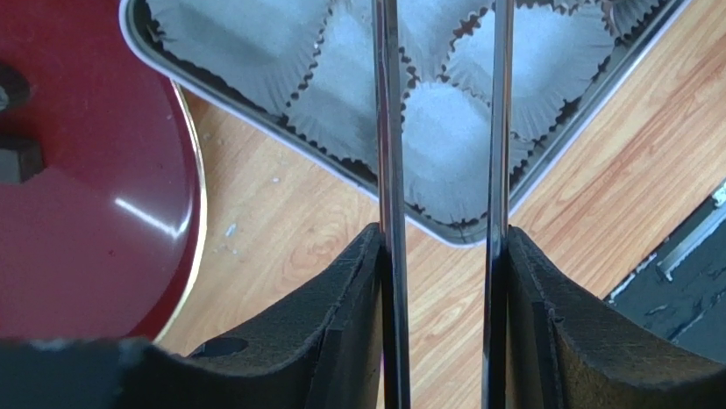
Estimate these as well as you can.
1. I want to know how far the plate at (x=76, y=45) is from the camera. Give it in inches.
10.8
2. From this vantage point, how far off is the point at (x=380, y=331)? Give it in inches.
4.4
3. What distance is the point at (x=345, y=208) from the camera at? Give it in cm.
31.9
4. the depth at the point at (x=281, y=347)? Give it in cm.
7.6
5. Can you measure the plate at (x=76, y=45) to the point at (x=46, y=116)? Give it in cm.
3.9
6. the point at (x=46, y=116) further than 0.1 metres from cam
Yep.
